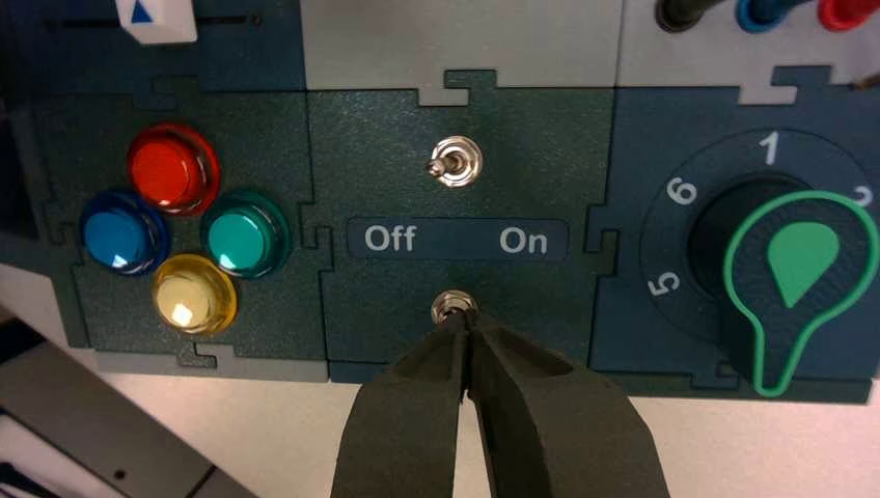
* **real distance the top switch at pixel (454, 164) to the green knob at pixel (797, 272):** 4 in
